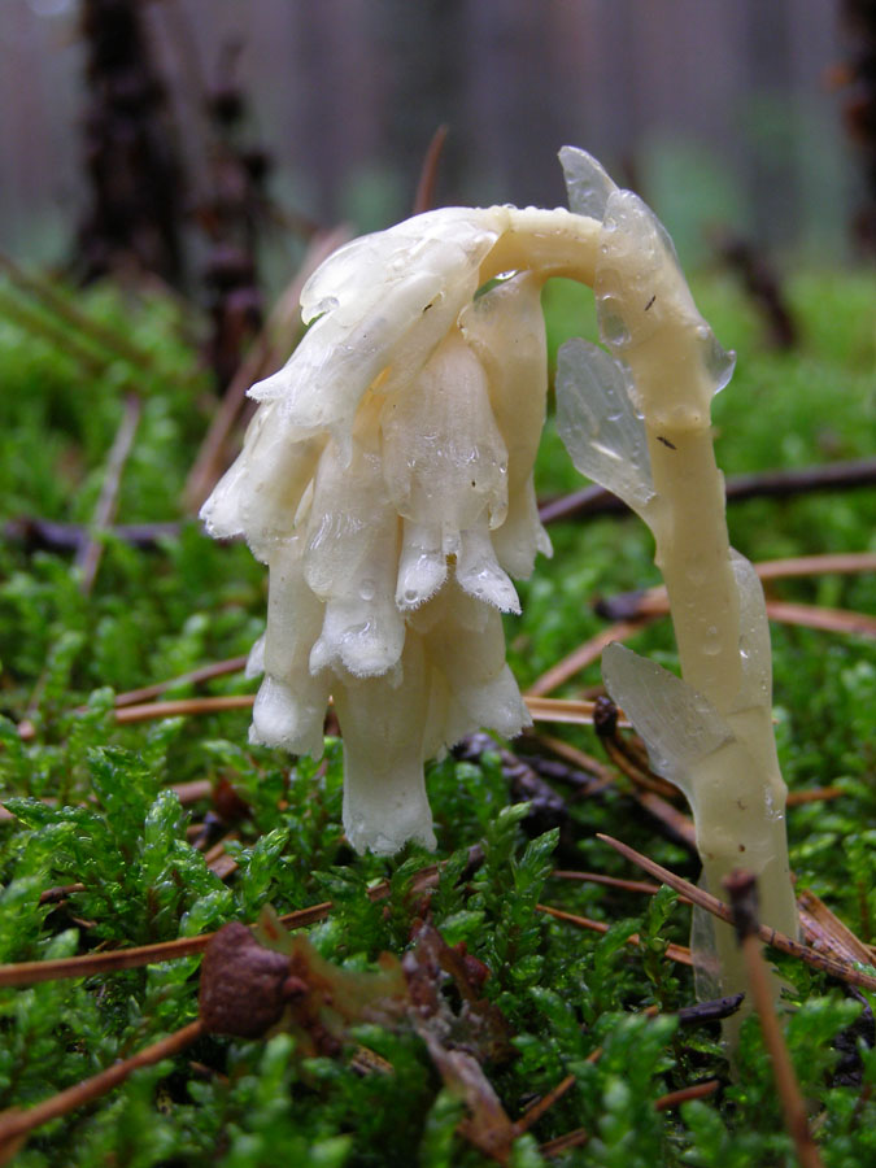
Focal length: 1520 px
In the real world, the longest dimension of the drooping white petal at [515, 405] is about 1.6 cm.
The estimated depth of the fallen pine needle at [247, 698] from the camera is 11.3 cm.
